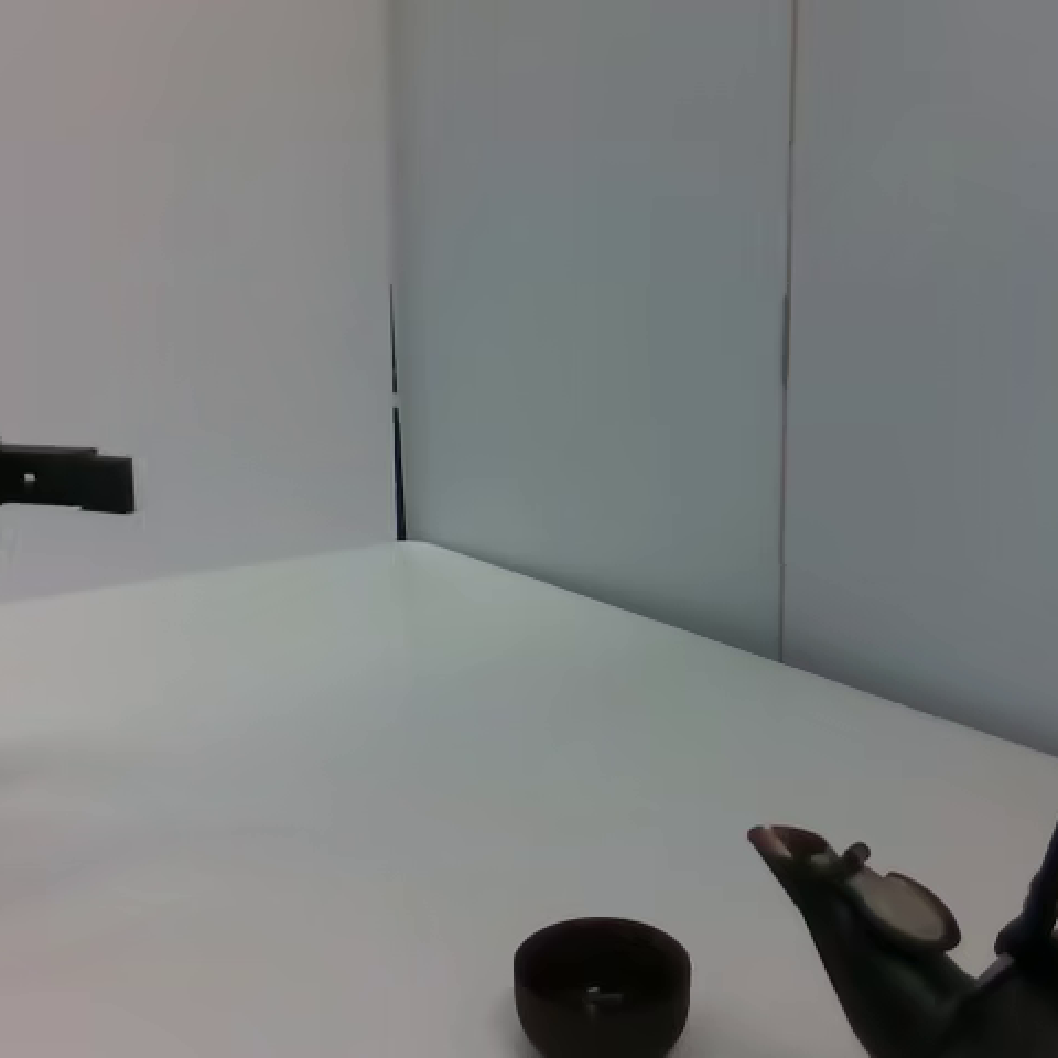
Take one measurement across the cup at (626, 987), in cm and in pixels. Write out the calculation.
Actual size ≈ 4.9 cm
Endpoints: (514, 987), (688, 987)
Size in the image = 688 - 514 = 174 px
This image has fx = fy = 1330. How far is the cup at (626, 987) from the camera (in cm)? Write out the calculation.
Distance from the camera = focal length · actual size / size in the image = 1330 · 4.9 / 174 = 37.5 cm
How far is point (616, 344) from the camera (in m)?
0.809
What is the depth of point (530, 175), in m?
0.846
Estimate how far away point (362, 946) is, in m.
0.443
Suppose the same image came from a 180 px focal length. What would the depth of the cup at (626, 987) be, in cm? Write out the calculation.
Distance from the camera = focal length · actual size / size in the image = 180 · 4.9 / 174 = 5.1 cm
